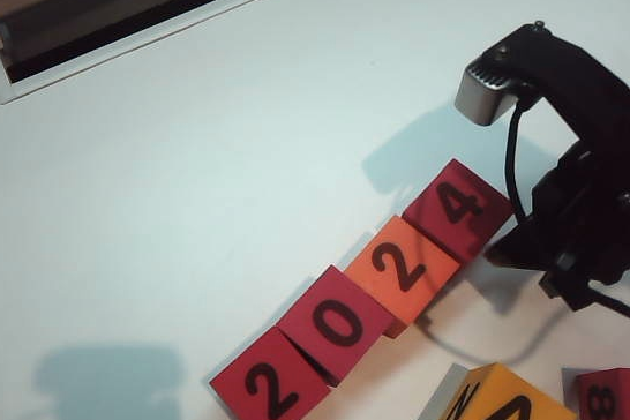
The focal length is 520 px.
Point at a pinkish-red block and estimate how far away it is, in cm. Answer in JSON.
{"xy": [458, 210], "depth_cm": 32.0}
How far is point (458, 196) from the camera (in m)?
0.322
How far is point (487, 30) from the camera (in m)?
0.420
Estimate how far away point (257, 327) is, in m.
0.359
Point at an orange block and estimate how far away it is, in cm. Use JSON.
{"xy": [399, 268], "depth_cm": 31.4}
